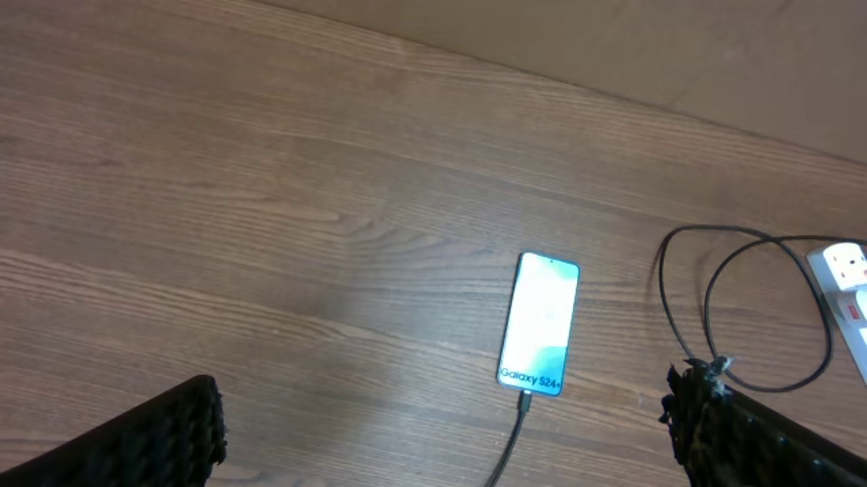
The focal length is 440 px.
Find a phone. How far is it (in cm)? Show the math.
Pixel: (534, 353)
Endpoints: (528, 390), (550, 258)
Apparent span = √((550 − 528)² + (390 − 258)²) = 134 px
Actual span ≈ 15.6 cm
Distance from the camera = focal length × actual span / apparent span = 440 × 15.6 / 134 = 51.2 cm
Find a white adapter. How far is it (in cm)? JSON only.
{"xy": [837, 263], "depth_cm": 56.3}
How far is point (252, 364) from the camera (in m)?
0.466
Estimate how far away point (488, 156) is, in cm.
56.1
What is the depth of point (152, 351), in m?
0.455
